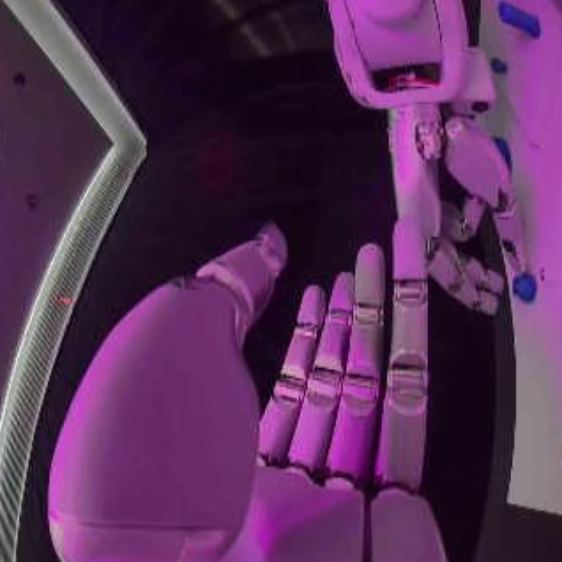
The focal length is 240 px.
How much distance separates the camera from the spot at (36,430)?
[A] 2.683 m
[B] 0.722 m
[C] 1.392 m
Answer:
[B] 0.722 m
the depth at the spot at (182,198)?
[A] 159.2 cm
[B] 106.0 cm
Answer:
[B] 106.0 cm
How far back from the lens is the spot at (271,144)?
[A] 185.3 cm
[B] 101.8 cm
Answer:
[B] 101.8 cm
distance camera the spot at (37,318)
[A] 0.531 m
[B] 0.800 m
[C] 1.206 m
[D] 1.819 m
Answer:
[B] 0.800 m
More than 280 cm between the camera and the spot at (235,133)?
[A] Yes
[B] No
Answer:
[B] No
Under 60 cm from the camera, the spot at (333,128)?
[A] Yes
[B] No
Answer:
[B] No
